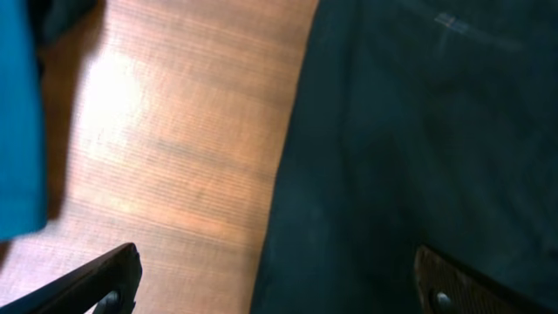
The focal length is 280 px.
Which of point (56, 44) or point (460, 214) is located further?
point (460, 214)

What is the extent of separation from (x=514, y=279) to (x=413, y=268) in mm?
97

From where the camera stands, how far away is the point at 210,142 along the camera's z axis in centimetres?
18.9

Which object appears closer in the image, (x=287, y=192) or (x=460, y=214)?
(x=287, y=192)

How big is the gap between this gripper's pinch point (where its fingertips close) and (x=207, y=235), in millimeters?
110

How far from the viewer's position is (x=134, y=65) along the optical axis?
17.8cm

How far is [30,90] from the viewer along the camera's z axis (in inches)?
5.81

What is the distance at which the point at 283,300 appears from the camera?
0.666 feet

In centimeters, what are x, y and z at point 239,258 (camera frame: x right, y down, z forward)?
(-2.8, 7.0, 19.7)

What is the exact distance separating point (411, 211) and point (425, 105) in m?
0.081

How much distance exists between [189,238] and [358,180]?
126mm

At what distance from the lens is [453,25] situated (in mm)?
212

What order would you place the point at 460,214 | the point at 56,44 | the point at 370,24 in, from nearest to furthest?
1. the point at 56,44
2. the point at 370,24
3. the point at 460,214

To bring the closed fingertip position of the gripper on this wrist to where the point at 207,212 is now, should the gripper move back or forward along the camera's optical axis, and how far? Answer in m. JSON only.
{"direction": "forward", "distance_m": 0.096}

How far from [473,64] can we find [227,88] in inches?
7.48

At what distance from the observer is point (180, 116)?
18.5 centimetres

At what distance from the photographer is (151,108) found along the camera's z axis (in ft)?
0.594

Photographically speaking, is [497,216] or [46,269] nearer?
[46,269]

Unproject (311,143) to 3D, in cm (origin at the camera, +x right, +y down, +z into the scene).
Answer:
(2.2, -1.0, 20.0)

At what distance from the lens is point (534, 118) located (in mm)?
229

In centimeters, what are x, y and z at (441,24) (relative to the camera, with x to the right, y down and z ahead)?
(12.2, -10.0, 21.0)

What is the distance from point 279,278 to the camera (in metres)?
0.202

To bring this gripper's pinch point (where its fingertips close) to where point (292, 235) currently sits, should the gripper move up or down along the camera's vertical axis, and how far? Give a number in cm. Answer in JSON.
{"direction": "down", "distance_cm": 2.1}

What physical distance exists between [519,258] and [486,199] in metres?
0.062

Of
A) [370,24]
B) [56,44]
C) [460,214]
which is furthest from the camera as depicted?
[460,214]

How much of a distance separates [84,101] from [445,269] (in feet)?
0.670

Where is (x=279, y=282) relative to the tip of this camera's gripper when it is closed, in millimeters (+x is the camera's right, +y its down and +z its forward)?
(1, 55, 106)
